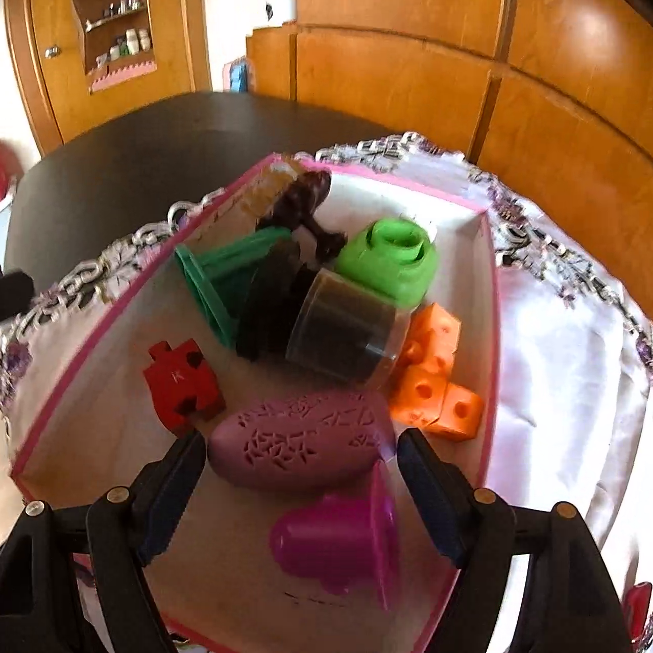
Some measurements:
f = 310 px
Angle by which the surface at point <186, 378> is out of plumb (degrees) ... 89
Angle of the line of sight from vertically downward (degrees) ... 37
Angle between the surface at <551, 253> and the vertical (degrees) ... 90
